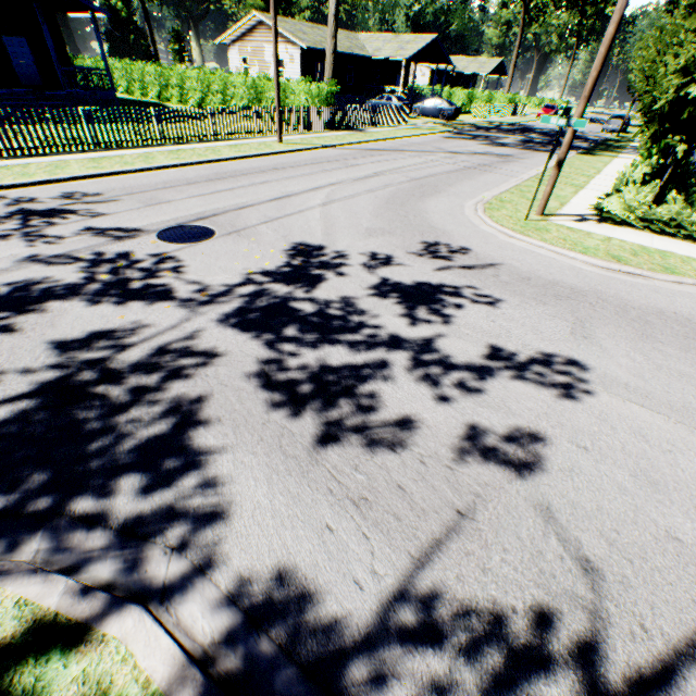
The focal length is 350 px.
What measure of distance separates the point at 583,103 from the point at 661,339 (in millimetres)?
6238

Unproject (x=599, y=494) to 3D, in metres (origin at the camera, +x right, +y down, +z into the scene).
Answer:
(2.27, 1.32, 3.14)

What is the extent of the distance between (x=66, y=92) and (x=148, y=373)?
24.4m

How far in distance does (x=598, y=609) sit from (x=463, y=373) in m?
2.44

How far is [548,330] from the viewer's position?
5.25 meters

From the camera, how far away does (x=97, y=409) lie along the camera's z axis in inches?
137

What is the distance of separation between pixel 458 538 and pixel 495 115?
4984cm

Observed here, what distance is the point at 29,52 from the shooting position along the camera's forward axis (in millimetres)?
20688

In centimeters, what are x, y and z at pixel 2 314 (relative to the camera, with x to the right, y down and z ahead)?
(-455, -44, 459)

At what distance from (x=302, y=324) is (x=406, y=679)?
3.76 meters

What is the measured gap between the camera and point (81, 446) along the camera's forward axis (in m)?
3.14

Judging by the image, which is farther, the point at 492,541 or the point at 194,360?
the point at 194,360

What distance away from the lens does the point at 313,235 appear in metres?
7.57

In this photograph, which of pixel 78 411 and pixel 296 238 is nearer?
pixel 78 411

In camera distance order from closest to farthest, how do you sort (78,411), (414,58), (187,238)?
(78,411)
(187,238)
(414,58)

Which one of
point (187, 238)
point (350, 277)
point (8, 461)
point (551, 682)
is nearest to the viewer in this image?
point (551, 682)

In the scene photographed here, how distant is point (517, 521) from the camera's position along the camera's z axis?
2.89 m

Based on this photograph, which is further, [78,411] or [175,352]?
[175,352]

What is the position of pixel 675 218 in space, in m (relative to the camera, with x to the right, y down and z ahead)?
(8.31, -3.29, 8.82)

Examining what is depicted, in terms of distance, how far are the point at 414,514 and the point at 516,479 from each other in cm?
106

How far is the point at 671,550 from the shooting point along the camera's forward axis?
278cm

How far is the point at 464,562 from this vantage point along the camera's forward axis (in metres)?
2.62

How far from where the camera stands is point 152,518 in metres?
2.69
